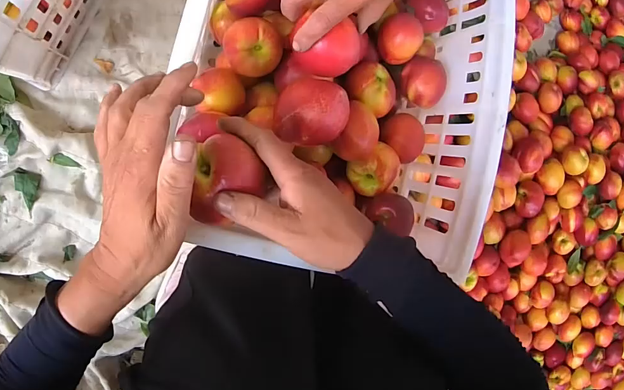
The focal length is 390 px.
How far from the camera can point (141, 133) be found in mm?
224

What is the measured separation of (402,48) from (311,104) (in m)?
0.18

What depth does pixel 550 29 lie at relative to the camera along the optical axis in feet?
2.64

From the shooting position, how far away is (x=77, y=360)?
253mm

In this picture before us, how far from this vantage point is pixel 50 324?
228mm

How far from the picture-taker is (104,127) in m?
0.25

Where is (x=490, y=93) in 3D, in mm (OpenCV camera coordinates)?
(214, -107, 408)

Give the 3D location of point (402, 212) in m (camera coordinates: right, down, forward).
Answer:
(0.108, 0.022, 0.452)

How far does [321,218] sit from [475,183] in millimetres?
230

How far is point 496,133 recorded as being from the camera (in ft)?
1.31

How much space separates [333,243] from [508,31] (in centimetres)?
33.8

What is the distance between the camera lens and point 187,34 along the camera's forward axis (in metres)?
0.28

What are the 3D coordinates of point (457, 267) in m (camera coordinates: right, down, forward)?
(0.165, 0.082, 0.409)

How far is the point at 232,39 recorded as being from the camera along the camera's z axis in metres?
0.37

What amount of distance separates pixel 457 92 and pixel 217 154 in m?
0.34

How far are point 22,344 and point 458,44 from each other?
1.912 ft

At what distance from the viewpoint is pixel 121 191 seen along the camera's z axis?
0.23 m
